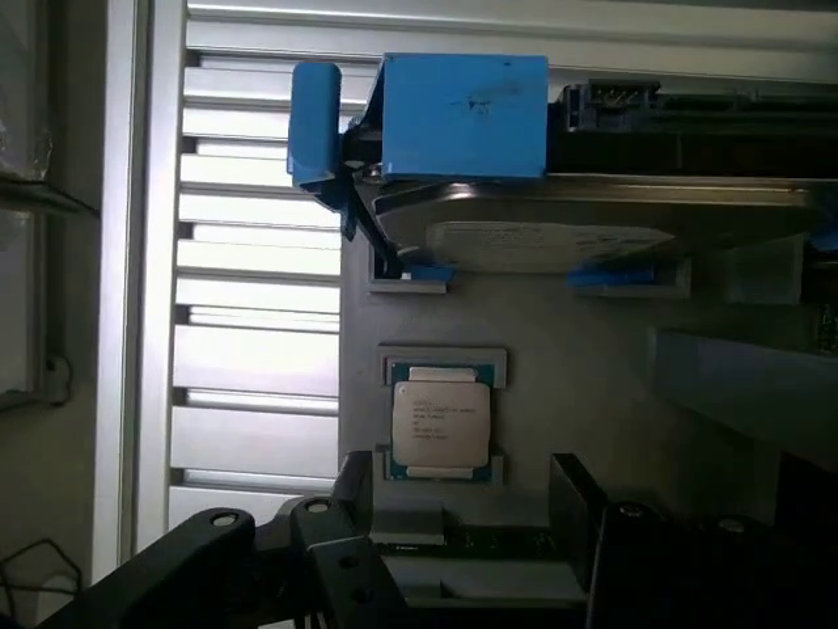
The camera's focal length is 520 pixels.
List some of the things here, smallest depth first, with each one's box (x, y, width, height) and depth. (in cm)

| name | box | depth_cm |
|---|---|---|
| blue plastic bracket | [287, 63, 55, 128] | 7.7 |
| blue plastic bracket | [380, 54, 169, 127] | 8.0 |
| black circuit board | [558, 81, 280, 54] | 8.5 |
| silver hard drive | [359, 176, 467, 97] | 11.2 |
| blue plastic bracket | [809, 189, 29, 64] | 11.3 |
| black circuit board | [816, 304, 22, 51] | 20.4 |
| blue plastic bracket | [566, 265, 91, 22] | 20.6 |
| black circuit board | [377, 527, 189, 34] | 22.7 |

